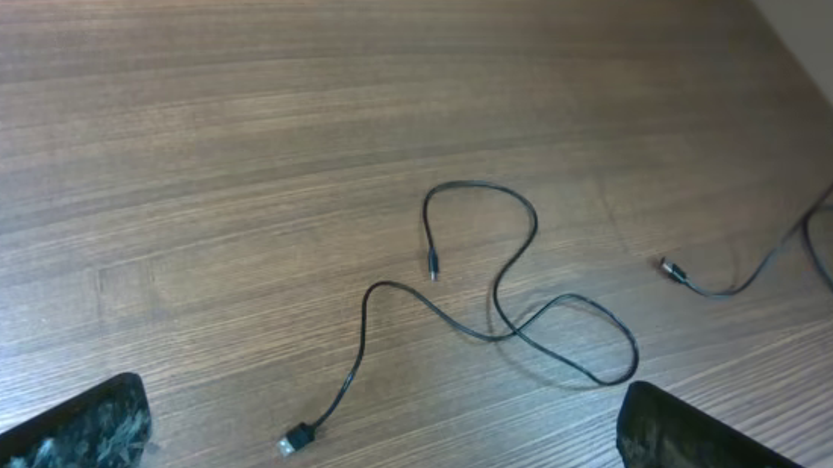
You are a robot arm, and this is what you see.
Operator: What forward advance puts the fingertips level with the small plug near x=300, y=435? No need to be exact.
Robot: Approx. 179 mm.
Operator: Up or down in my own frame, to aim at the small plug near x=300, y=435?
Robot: Go down to aim at the small plug near x=300, y=435.
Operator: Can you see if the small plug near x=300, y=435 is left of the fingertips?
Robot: yes
